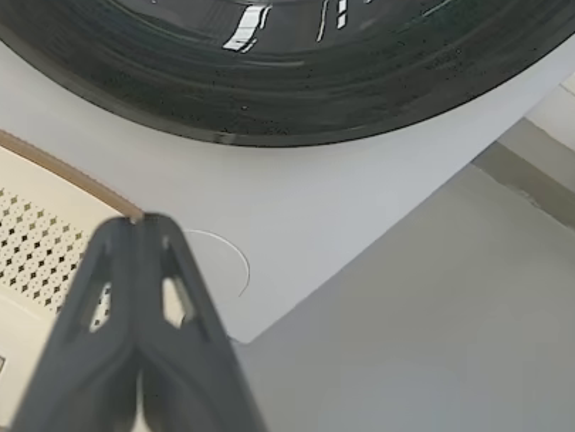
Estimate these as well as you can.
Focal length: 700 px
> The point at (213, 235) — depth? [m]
Around 0.612 m.
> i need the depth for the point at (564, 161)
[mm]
Around 1692 mm.
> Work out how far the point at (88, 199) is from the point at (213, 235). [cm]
Around 12.1 cm.
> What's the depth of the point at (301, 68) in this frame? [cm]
Around 45.9 cm.
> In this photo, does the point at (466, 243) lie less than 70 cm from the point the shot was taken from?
No.
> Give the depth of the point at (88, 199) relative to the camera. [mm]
Around 540 mm.
